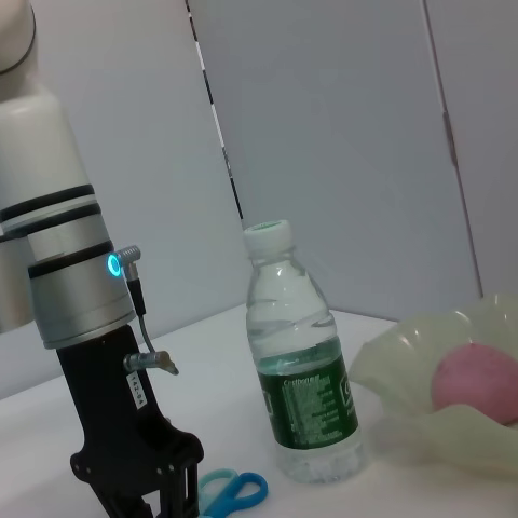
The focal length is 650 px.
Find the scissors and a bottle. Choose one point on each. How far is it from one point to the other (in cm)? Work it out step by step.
Scissors: at (223, 502), depth ~ 44.8 cm
Bottle: at (291, 324), depth ~ 42.4 cm
Offset across the image ~ 13.1 cm
Depth offset = 44.8 - 42.4 = 2.4 cm
Straight-line distance = sqrt(offset across the image**2 + depth offset**2) = sqrt(13.1**2 + 2.4**2) = 13.3 cm
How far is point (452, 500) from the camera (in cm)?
39.2
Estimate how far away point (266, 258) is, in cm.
42.8
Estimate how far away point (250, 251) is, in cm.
43.2
